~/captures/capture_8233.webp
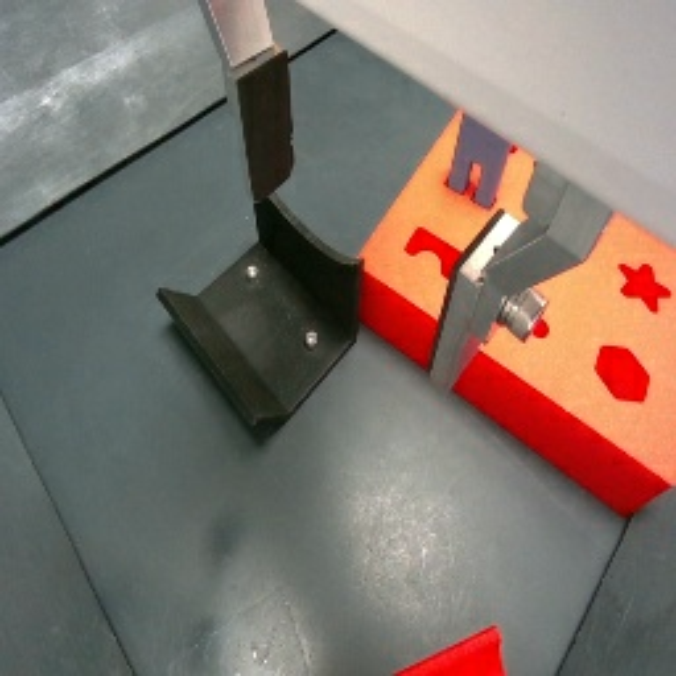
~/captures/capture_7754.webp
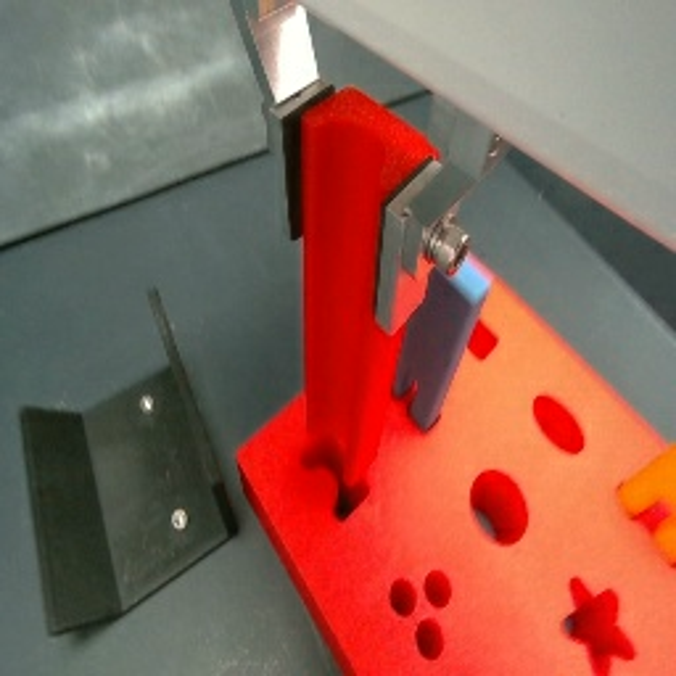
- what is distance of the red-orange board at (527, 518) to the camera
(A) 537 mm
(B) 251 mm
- (B)
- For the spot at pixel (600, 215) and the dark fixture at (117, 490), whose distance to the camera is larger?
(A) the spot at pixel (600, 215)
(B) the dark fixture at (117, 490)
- (A)
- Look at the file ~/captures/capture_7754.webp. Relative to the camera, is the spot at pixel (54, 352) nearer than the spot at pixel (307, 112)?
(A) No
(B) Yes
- (A)
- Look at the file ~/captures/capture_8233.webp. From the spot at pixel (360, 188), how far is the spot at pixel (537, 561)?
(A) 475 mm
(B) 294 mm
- (B)
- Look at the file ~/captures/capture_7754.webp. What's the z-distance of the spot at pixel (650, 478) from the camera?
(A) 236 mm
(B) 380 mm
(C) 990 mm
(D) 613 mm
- (A)
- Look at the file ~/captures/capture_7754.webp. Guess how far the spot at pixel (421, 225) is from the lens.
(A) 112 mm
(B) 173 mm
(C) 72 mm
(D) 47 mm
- (A)
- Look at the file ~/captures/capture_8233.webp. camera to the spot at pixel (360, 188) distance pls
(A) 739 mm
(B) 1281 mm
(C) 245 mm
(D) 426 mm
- (D)
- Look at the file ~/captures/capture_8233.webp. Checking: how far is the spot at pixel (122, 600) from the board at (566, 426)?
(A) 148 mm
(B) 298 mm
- (B)
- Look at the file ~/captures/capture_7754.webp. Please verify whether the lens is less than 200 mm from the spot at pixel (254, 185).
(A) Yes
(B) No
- (B)
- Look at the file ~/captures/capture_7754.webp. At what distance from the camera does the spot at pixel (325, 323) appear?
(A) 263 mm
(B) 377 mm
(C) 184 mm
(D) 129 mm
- (C)
